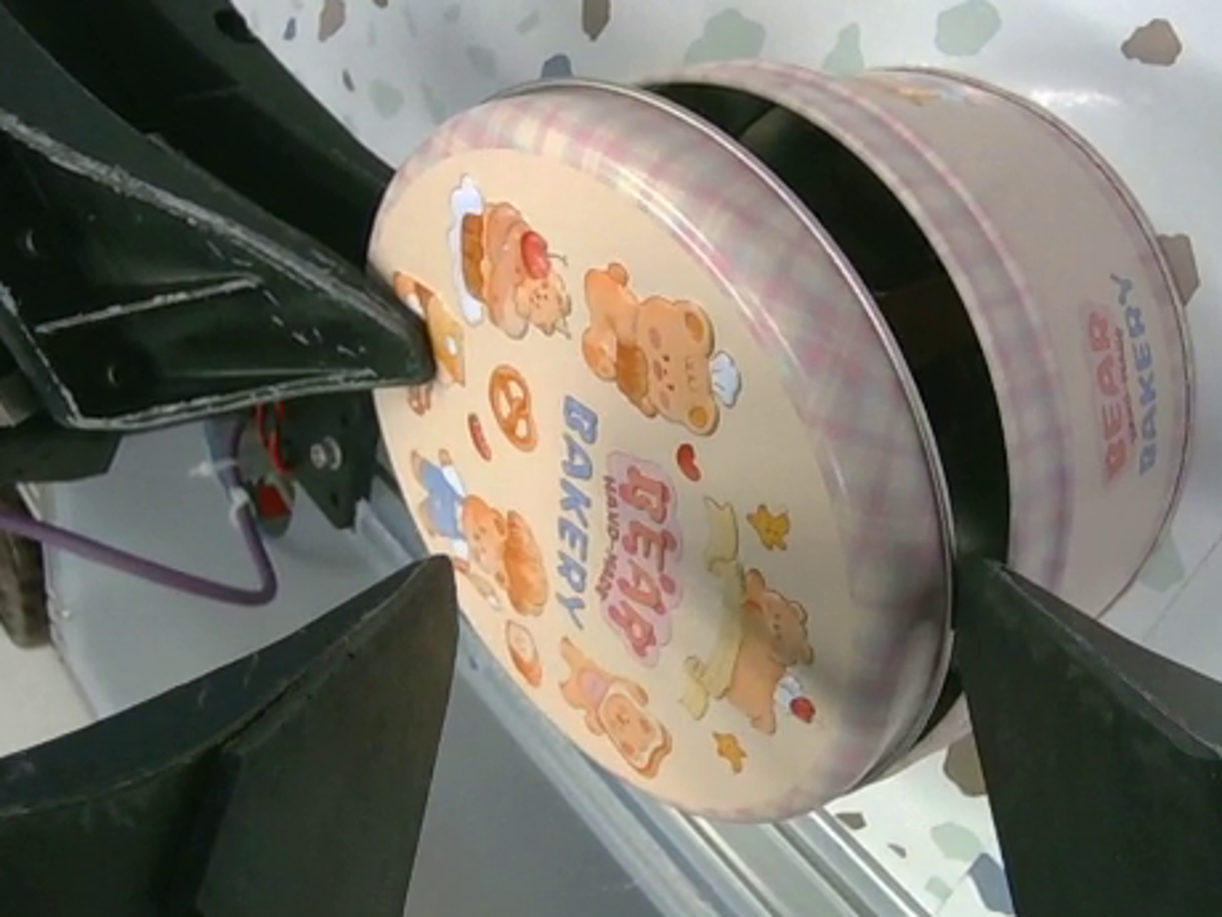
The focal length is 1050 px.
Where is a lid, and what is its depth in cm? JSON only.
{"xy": [668, 463], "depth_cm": 15.3}
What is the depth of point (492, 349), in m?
0.178
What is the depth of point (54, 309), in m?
0.204
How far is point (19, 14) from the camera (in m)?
0.204
